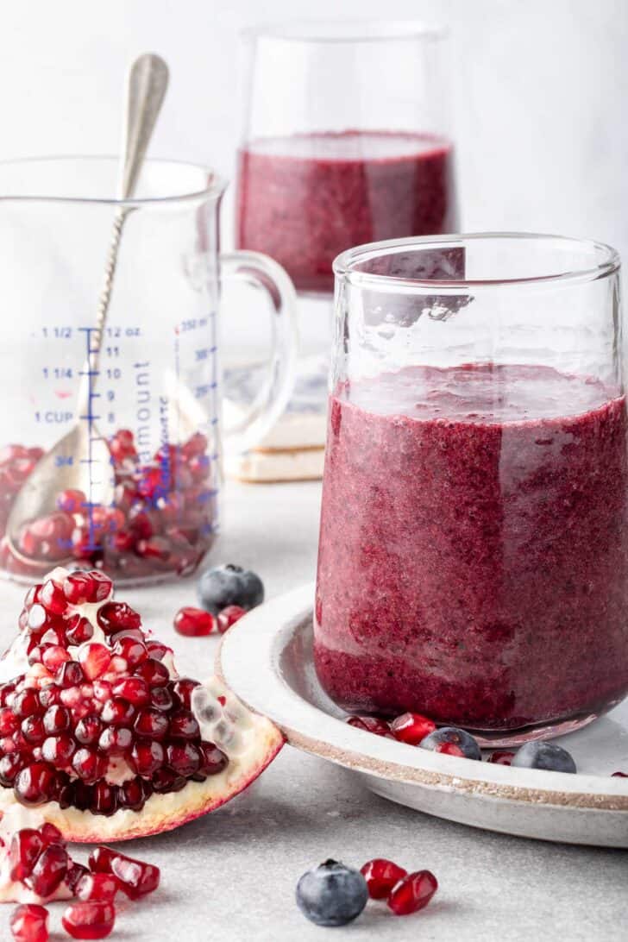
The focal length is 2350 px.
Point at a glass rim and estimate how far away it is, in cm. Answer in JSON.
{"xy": [460, 241], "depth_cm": 56.2}
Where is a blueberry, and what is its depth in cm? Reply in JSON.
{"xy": [331, 894], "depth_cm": 49.0}
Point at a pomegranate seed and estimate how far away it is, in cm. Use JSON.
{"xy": [125, 871], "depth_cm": 50.4}
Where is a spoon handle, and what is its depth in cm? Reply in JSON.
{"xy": [131, 169], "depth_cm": 69.5}
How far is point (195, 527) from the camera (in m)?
0.693
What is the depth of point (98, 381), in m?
0.673
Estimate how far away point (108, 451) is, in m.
0.675
